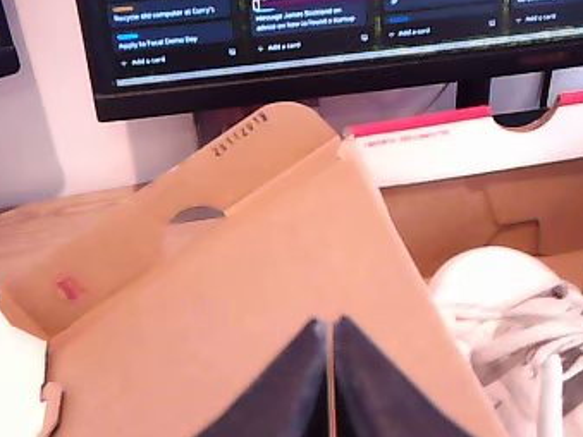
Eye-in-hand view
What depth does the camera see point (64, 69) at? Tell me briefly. I'd say 55.0 centimeters.
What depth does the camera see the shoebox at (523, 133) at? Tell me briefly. I'd say 43.8 centimeters.
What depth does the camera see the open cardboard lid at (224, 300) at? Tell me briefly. I'd say 37.3 centimeters.
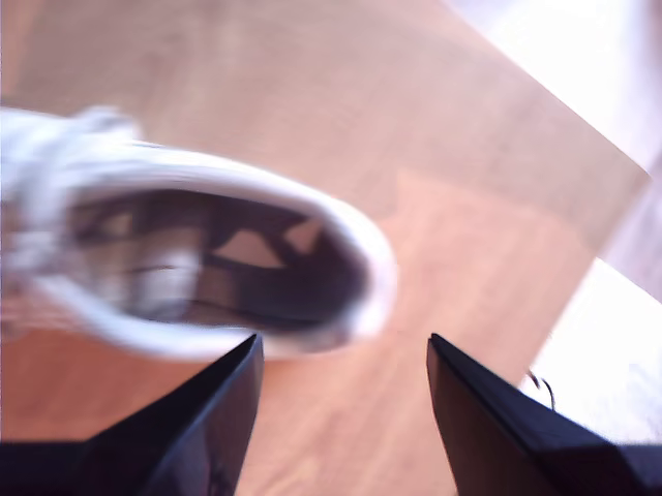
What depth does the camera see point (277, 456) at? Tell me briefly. I'd say 26.4 centimeters.
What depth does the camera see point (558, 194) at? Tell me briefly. I'd say 29.8 centimeters.
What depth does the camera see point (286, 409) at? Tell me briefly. I'd say 26.5 centimeters.
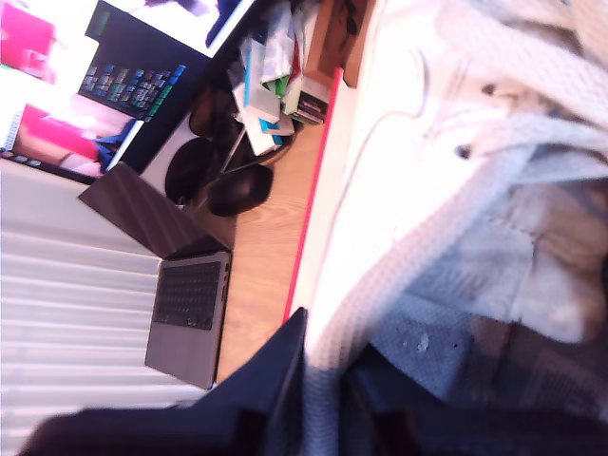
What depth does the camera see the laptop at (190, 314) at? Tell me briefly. I'd say 79.4 centimeters.
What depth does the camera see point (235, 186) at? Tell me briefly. I'd say 69.3 centimeters.
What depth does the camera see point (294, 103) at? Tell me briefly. I'd say 58.2 centimeters.
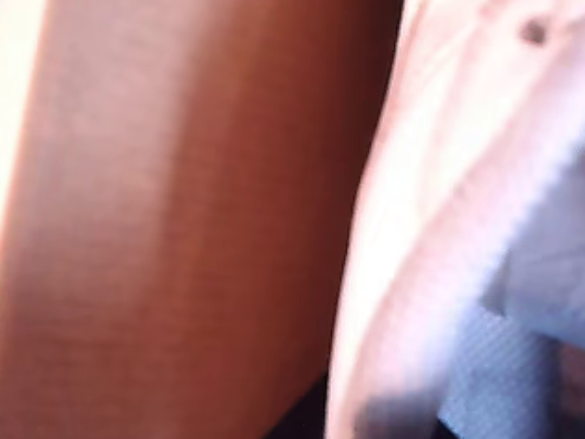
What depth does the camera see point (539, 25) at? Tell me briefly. I'd say 10.0 centimeters.
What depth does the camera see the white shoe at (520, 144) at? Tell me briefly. I'd say 9.3 centimeters.
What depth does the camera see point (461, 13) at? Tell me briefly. I'd say 10.7 centimeters.
